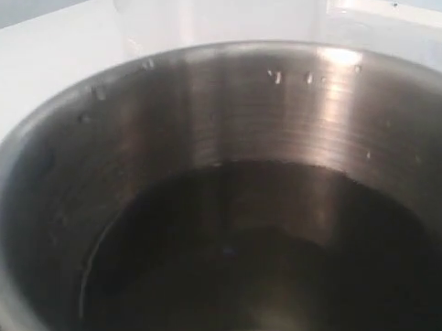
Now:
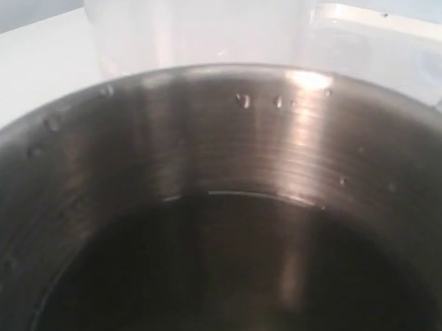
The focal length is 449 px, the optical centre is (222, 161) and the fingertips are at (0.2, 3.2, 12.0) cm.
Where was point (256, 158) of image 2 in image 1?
[285, 133]
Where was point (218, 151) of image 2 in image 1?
[249, 125]
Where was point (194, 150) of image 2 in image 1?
[228, 123]
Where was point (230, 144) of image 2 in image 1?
[260, 118]
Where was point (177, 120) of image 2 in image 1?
[214, 93]
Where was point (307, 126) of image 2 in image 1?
[336, 102]
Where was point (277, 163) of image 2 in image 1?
[305, 138]
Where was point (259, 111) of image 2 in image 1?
[289, 86]
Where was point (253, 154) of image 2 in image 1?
[283, 129]
